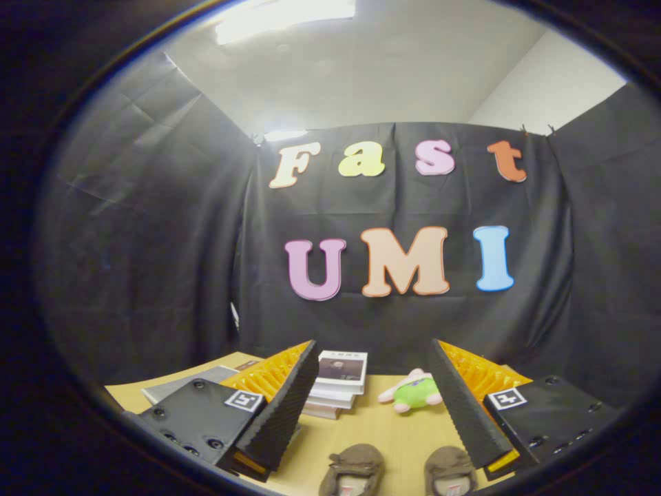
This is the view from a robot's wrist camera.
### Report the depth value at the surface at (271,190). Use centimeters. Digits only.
126.3

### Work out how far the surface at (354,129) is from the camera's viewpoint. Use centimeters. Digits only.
118.0

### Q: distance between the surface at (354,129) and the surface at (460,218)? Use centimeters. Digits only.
86.0

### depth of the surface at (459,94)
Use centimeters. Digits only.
122.5

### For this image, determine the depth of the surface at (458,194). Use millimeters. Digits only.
886

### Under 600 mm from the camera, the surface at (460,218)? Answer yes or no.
no

